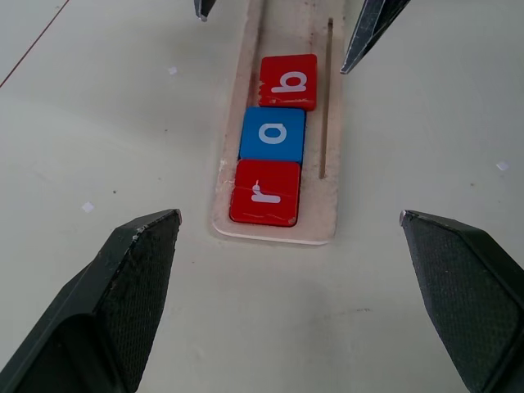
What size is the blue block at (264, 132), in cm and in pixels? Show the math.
True span ≈ 3.1 cm
Edge pixels: (242, 131), (304, 136)
Span in pixels = √((304 - 242)² + (136 - 131)²) = 62 px
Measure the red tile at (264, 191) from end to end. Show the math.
True span ≈ 2.9 cm
Edge pixels: (233, 189), (298, 195)
Span in pixels = √((298 - 233)² + (195 - 189)²) = 65 px
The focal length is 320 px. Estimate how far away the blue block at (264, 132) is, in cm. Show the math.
Depth = focal length × true span / span in pixels = 320 × 3.1 / 62 = 16.0 cm
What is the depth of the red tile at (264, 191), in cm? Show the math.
Depth = focal length × true span / span in pixels = 320 × 2.9 / 65 = 14.3 cm
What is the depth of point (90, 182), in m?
0.17
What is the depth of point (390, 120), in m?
0.17
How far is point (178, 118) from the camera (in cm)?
18.0
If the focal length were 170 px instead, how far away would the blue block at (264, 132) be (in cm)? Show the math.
Depth = focal length × true span / span in pixels = 170 × 3.1 / 62 = 8.5 cm
